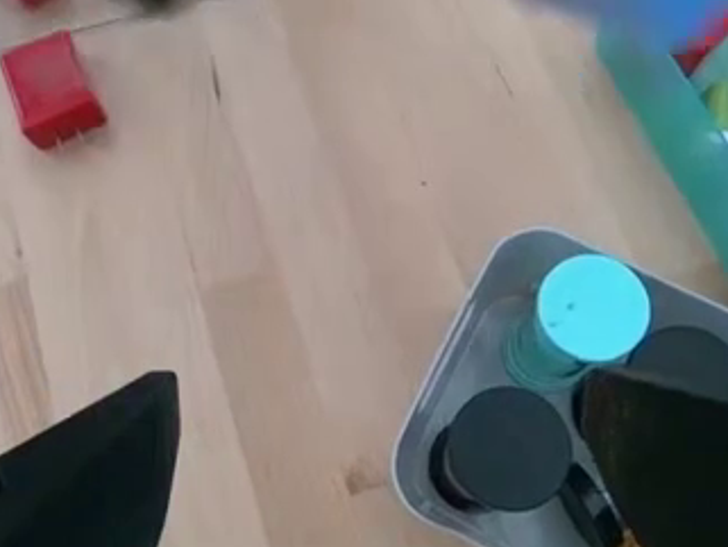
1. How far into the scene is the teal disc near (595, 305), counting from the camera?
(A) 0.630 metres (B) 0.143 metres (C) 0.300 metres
C
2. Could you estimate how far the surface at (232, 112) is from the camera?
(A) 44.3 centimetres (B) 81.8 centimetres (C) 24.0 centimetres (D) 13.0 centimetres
A
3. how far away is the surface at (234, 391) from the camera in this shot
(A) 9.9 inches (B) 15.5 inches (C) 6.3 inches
B
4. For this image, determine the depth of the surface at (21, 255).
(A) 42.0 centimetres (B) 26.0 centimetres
A
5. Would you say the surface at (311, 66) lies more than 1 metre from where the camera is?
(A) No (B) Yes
A
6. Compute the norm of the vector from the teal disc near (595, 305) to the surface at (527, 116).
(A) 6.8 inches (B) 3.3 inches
A
